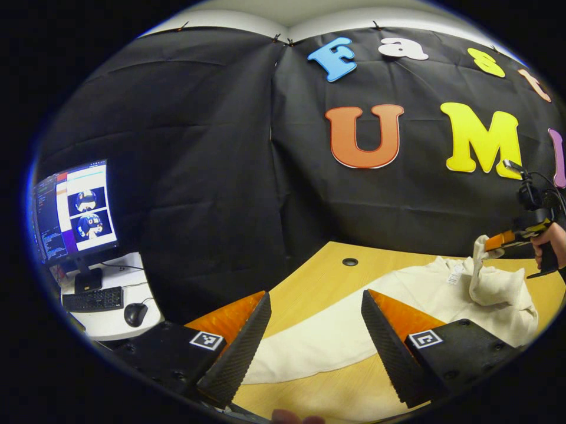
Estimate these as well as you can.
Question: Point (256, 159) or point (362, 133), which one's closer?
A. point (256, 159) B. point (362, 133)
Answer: B

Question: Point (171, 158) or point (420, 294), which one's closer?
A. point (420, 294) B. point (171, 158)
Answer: A

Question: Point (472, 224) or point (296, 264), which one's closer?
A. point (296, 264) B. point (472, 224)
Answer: B

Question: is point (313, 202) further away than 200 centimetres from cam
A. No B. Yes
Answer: A

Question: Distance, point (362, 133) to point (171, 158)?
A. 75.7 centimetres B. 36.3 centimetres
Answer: A

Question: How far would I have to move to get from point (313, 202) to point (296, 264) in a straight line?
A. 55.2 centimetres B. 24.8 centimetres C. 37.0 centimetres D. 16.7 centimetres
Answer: C

